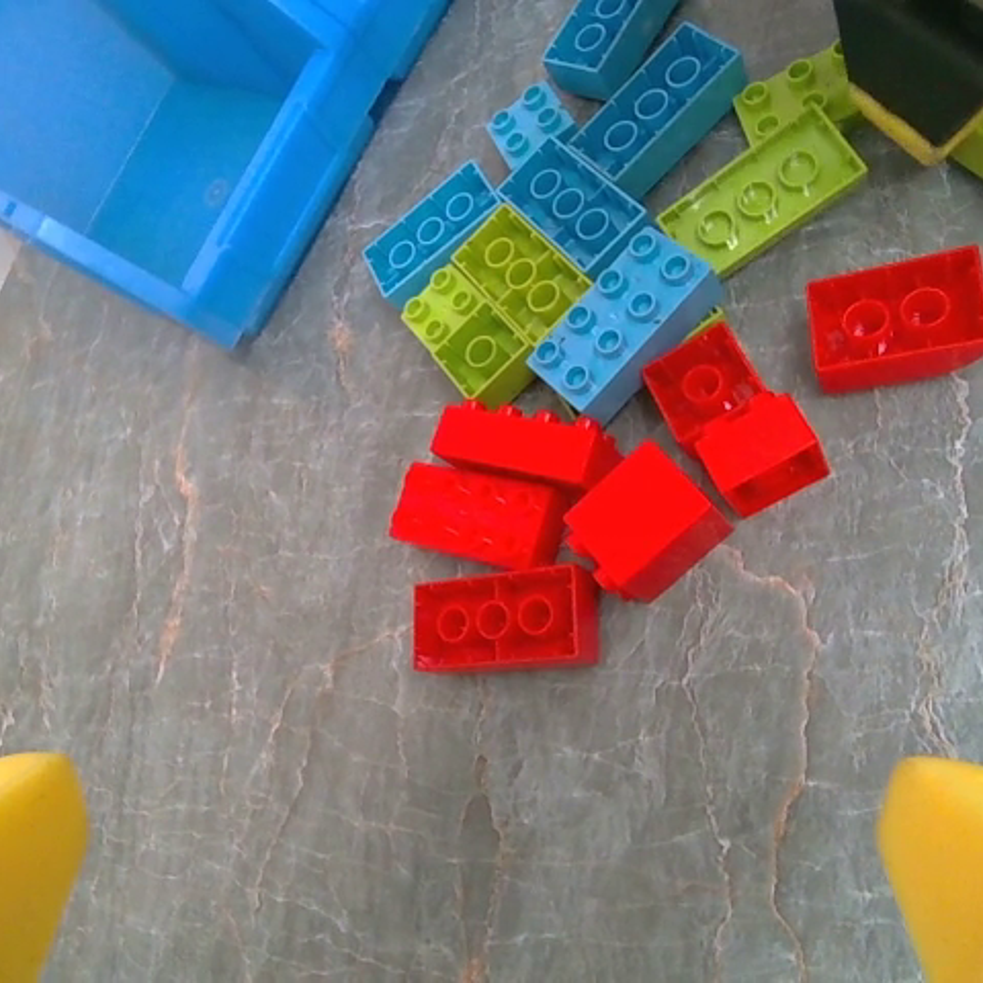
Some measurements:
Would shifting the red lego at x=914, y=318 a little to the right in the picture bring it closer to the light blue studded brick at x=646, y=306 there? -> no
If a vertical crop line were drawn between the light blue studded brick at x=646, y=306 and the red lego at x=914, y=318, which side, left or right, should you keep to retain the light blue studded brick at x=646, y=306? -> left
